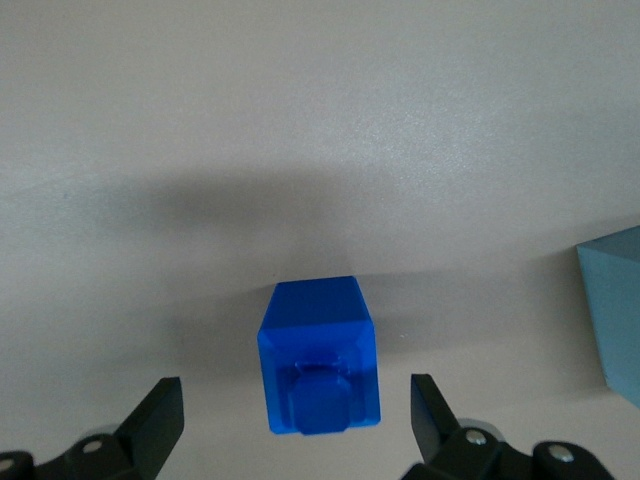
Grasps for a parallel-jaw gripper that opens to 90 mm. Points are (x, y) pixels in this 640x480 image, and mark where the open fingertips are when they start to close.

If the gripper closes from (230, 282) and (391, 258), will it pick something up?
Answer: No

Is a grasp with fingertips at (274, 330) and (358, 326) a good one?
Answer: No

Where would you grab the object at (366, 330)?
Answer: [[240, 361], [397, 346]]

